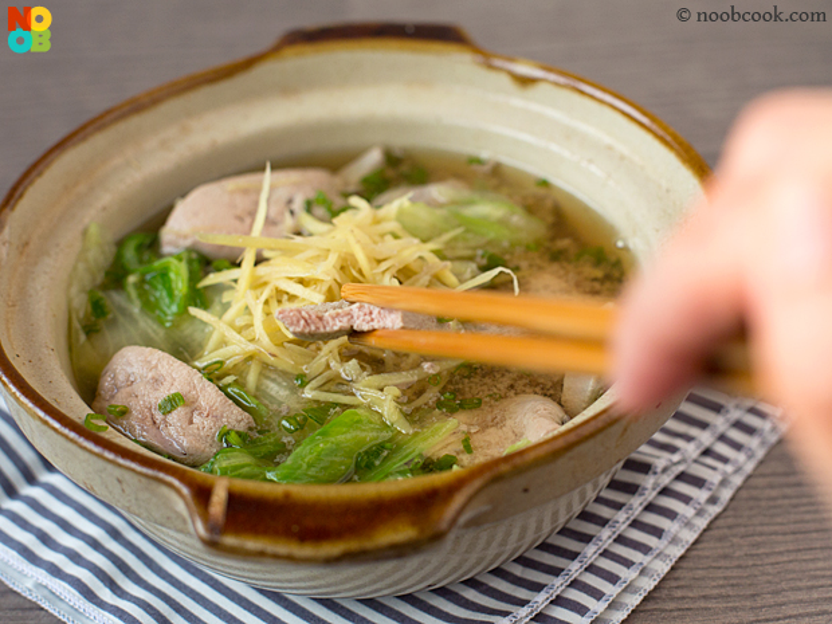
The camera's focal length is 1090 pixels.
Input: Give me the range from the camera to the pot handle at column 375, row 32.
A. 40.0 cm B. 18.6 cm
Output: A
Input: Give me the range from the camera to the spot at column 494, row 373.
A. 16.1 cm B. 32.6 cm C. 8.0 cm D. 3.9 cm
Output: B
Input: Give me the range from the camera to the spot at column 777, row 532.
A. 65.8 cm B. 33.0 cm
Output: B
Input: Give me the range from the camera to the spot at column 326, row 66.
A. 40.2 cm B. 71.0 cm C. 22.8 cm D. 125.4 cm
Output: A
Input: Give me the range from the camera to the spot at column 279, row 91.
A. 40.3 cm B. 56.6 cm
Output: A
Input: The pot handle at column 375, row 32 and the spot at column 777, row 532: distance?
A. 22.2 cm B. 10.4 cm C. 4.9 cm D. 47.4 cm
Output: A
